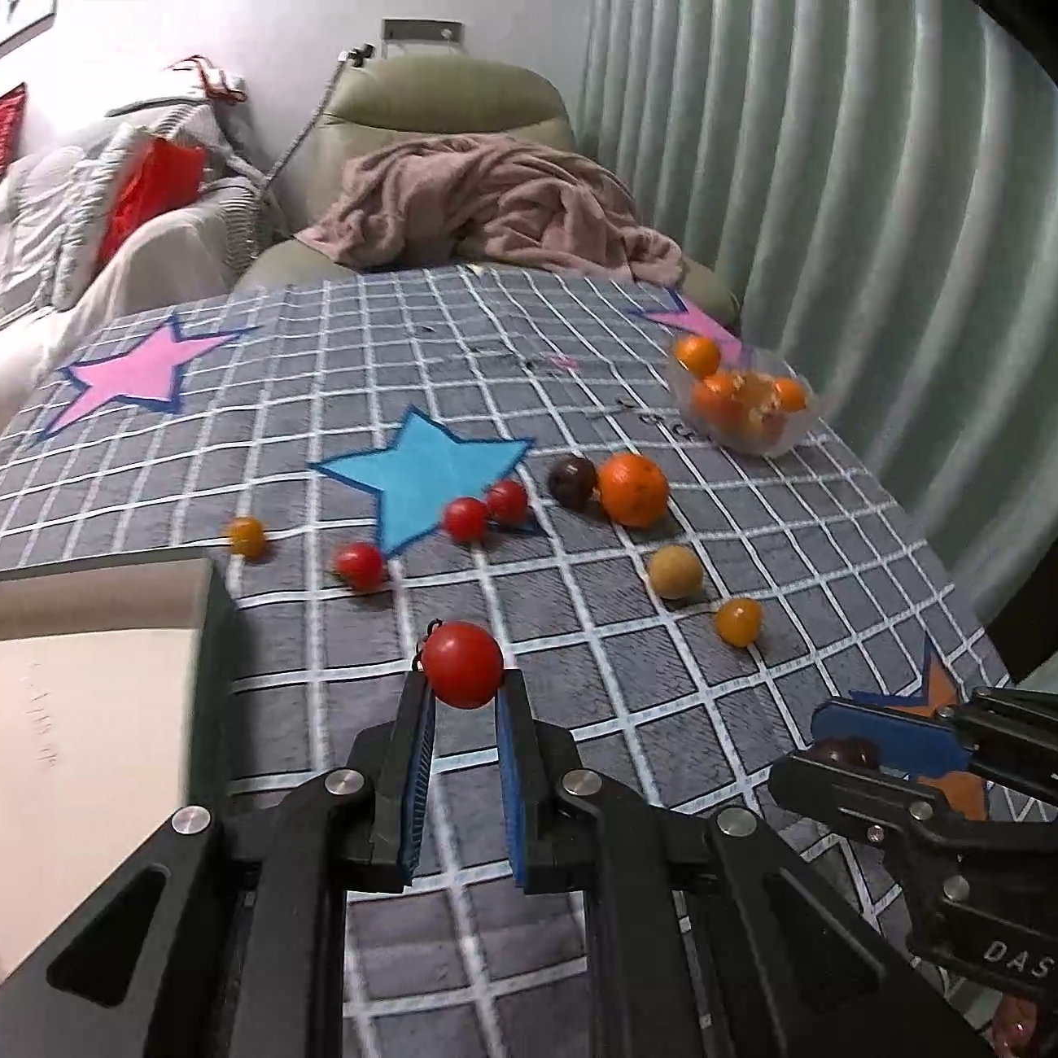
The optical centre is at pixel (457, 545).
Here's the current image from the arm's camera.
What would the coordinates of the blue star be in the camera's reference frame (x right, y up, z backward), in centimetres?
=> (-2.3, 4.4, -27.4)
